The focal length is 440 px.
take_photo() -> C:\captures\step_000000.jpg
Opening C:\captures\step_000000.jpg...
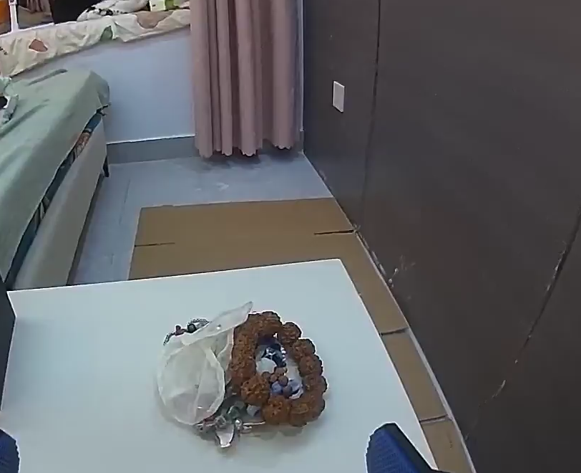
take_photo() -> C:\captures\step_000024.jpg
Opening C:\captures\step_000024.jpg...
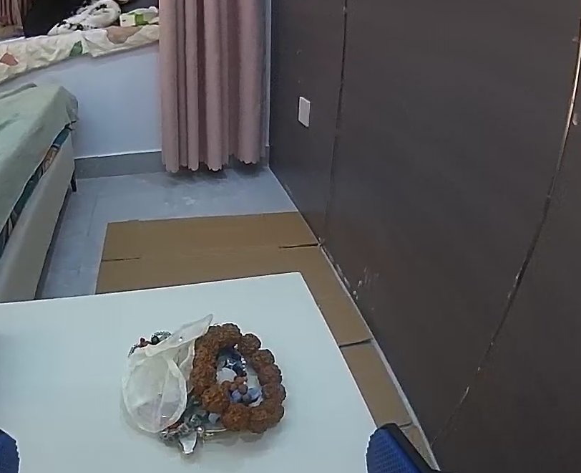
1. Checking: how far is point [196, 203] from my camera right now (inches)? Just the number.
63.8
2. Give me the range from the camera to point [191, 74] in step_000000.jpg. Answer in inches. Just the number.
62.5
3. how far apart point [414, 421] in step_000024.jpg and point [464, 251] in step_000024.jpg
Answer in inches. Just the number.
14.7
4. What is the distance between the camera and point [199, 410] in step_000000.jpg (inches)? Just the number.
10.8
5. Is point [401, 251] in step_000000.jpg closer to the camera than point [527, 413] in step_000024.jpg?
no
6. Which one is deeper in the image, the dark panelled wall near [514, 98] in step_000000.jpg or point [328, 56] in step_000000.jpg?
point [328, 56] in step_000000.jpg
